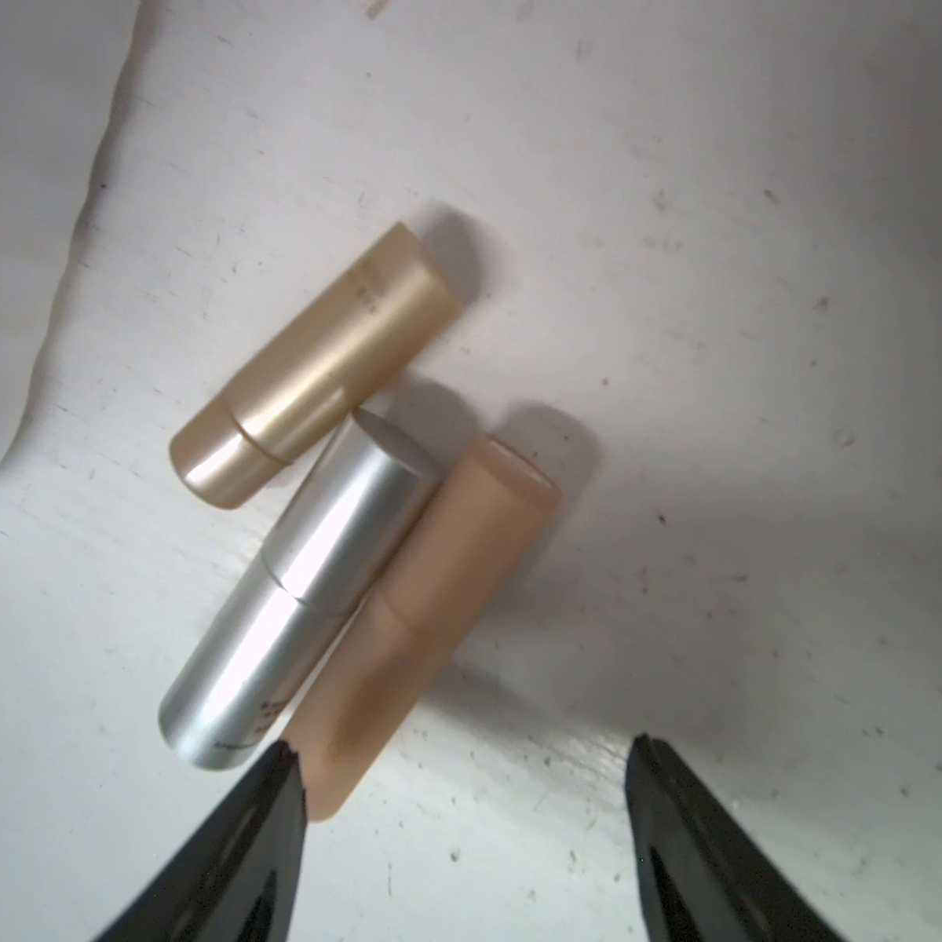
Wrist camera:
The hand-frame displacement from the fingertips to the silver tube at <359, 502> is two centimetres to the left, four centimetres up and two centimetres forward.
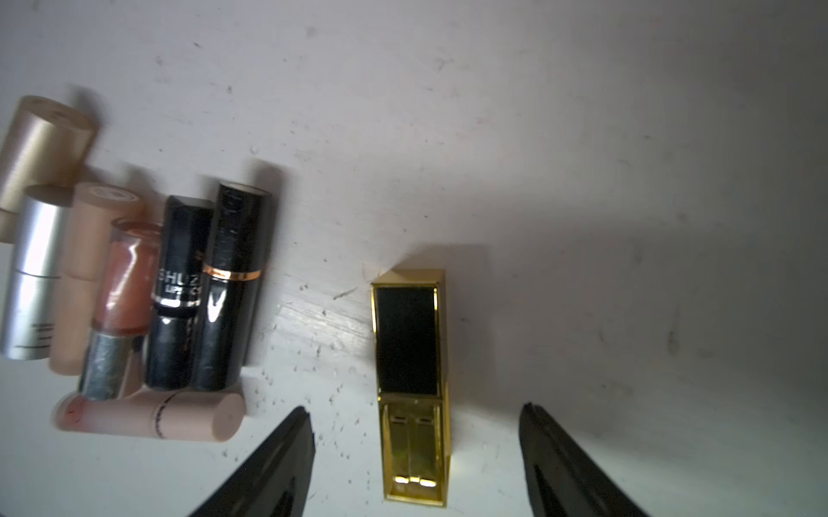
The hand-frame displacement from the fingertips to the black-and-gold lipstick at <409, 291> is zero centimetres to the left, four centimetres up and two centimetres forward.
